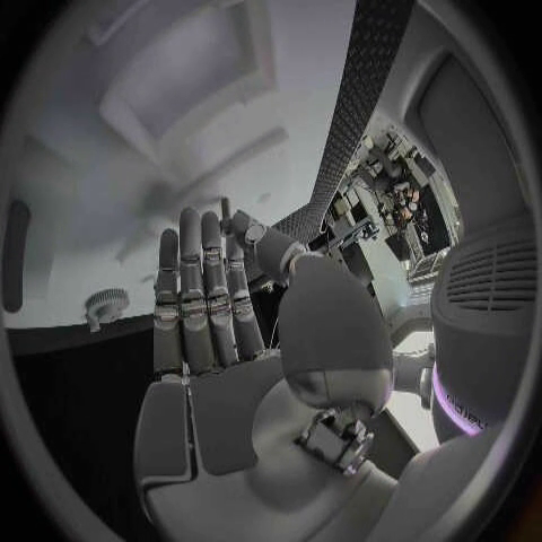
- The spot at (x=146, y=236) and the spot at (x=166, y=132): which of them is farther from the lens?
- The spot at (x=146, y=236).
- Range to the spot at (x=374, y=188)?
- 172.5 centimetres.
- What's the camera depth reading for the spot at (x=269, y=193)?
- 17.4 centimetres.
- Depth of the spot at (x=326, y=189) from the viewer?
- 26.7 centimetres.
